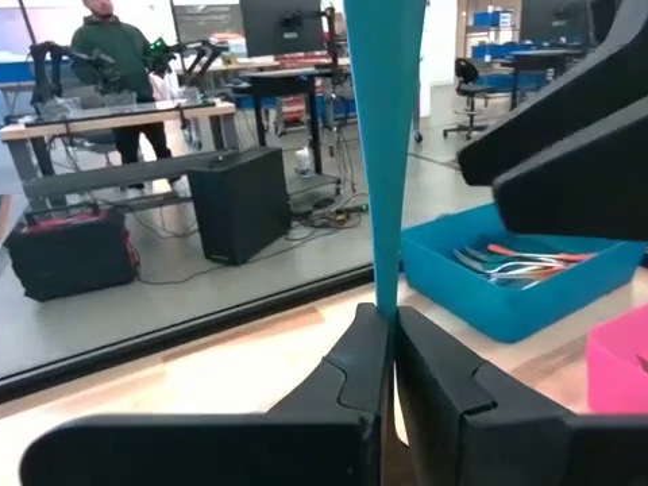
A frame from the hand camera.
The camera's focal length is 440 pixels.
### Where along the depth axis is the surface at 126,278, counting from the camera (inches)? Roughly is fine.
98 in.

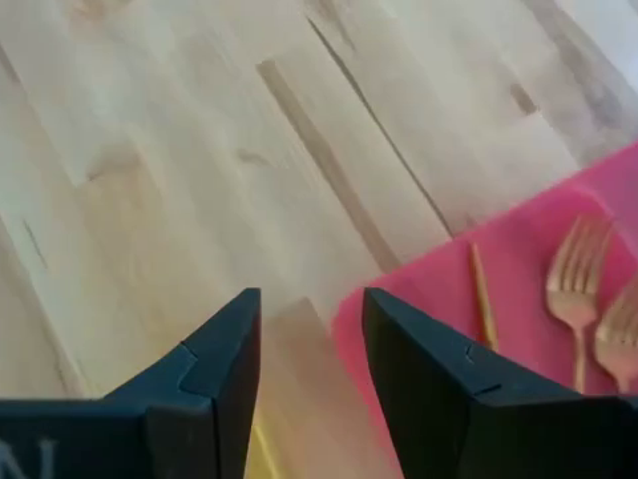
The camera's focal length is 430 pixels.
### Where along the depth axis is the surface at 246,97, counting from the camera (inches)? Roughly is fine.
10 in.

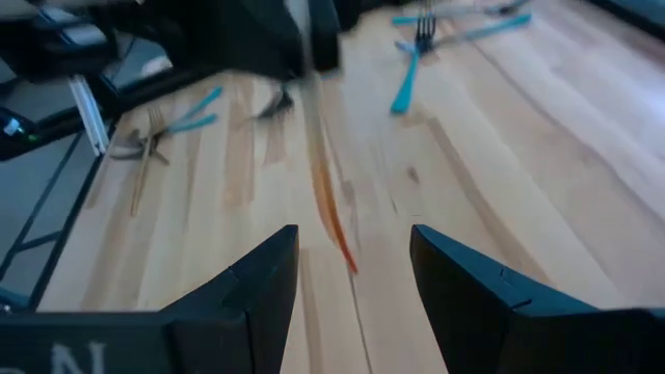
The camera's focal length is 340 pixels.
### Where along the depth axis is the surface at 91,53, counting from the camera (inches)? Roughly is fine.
5 in.

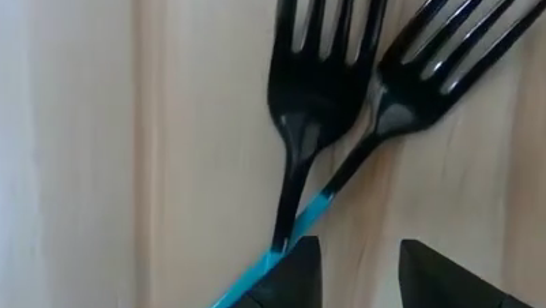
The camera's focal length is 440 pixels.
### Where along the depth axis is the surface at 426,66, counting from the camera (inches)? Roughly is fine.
4 in.

